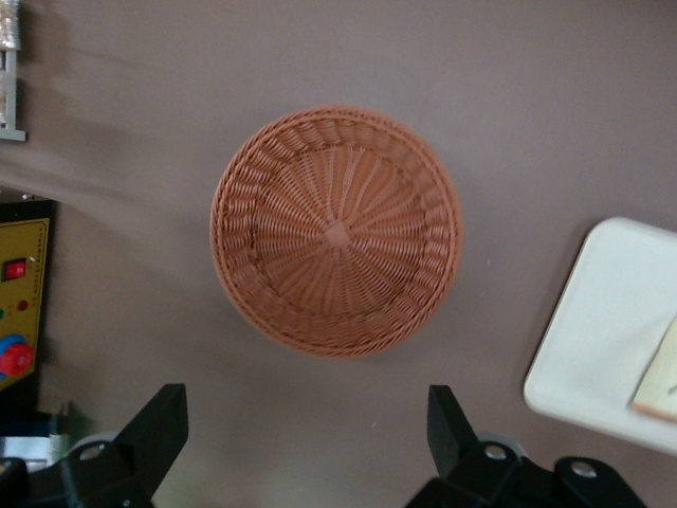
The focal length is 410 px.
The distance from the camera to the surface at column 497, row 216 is 20in.
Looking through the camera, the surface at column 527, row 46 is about 18in away.
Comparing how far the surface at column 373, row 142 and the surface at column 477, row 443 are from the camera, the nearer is the surface at column 477, row 443.
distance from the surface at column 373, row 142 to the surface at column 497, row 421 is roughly 16in
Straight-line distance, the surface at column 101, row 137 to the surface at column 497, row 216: 20in.
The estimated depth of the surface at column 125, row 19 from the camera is 20in.
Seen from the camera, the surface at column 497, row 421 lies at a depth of 22in.
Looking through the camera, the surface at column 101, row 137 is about 21in away.
